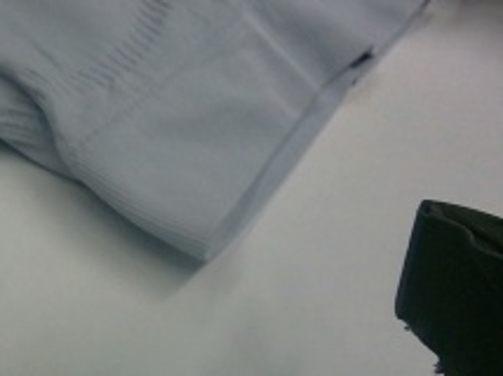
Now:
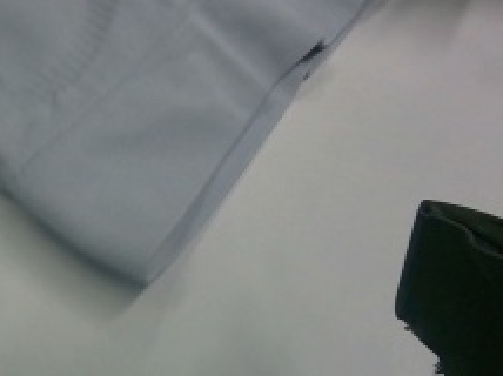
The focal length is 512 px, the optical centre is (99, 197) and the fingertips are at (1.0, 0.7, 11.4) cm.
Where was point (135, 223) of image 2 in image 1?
[193, 203]
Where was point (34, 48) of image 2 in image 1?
[90, 35]
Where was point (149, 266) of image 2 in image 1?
[207, 246]
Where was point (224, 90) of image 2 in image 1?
[275, 87]
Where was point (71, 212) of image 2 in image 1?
[130, 188]
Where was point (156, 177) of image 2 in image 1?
[211, 163]
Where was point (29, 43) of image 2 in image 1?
[86, 30]
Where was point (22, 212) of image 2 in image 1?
[77, 189]
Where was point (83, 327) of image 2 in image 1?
[136, 304]
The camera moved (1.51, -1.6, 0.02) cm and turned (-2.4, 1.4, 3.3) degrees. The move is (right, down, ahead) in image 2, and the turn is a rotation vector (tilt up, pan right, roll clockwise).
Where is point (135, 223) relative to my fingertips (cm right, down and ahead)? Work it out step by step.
Same point in image 1: (193, 203)
Lens distortion: small
Corrected for the turn = (193, 203) rotated by (2.4, -1.4, -3.3) degrees = (180, 177)
Shift in y = 177 - 223 = -46 px
Pixels from centre = 177 - 197 = -20 px
Depth = (focal length * move down - pixels from centre * move ahead) / shift = (512 * (-1.6) - (-20) * 0.02) / (-46) = (-819.2 - (-0.4)) / (-46) = -818.8 / (-46) = 17.8 cm
Right of the camera = (x - centre x) * depth / focal length = (135 - 99) * 17.8 / 512 = 1.3 cm
Down from the camera = (y - centre y) * depth / focal length = (223 - 197) * 17.8 / 512 = 0.9 cm
From the fingertips = (right, down, depth) - fingertips = (1.3, 0.9, 17.8) - (1.0, 0.7, 11.4) = (0.3, 0.2, 6.4) cm
Between the fingers? no
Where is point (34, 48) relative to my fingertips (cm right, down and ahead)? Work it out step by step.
Same point in image 1: (90, 35)
Lens distortion: small
Corrected for the turn = (90, 35) rotated by (2.4, -1.4, -3.3) degrees = (67, 12)
Shift in y = 12 - 48 = -36 px
Pixels from centre = 12 - 197 = -185 px
Depth = (focal length * move down - pixels from centre * move ahead) / shift = (512 * (-1.6) - (-185) * 0.02) / (-36) = (-819.2 - (-3.7)) / (-36) = -815.5 / (-36) = 22.7 cm
Right of the camera = (x - centre x) * depth / focal length = (34 - 99) * 22.7 / 512 = -2.9 cm
Down from the camera = (y - centre y) * depth / focal length = (48 - 197) * 22.7 / 512 = -6.6 cm
From the fingertips = (right, down, depth) - fingertips = (-2.9, -6.6, 22.7) - (1.0, 0.7, 11.4) = (-3.9, -7.3, 11.3) cm
Between the fingers? no
